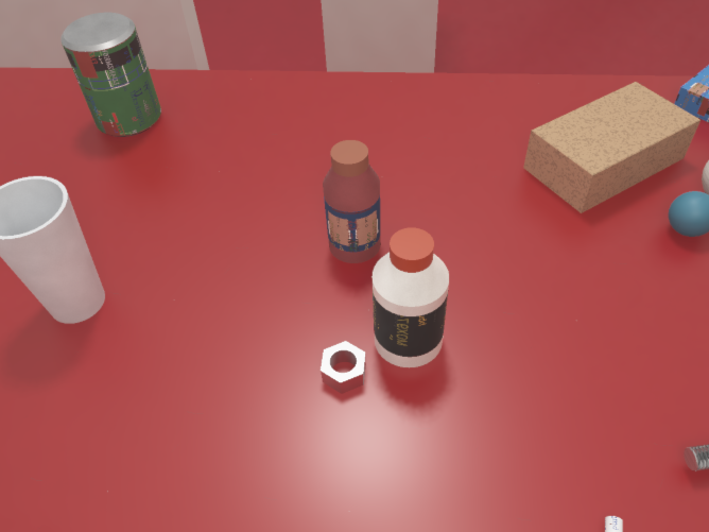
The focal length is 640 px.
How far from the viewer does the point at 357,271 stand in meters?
0.569

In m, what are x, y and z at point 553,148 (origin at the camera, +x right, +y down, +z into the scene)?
(0.184, -0.109, 0.598)

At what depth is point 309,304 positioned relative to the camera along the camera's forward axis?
547 millimetres

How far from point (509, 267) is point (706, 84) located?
1.075 feet

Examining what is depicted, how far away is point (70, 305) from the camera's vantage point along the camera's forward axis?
20.65 inches

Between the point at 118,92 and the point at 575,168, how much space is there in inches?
18.19

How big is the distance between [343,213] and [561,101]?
13.27 inches

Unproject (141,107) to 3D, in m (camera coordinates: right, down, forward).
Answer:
(-0.230, -0.171, 0.694)

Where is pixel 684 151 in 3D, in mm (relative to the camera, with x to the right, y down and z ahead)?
(324, -113, 638)

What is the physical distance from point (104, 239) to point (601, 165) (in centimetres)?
46.2

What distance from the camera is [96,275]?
0.538 meters

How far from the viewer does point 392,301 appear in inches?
17.56

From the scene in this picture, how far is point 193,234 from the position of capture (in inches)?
23.94

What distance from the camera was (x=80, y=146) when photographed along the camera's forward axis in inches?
27.75

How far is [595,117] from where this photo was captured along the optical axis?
62.2 centimetres

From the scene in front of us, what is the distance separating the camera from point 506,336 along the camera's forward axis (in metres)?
0.518
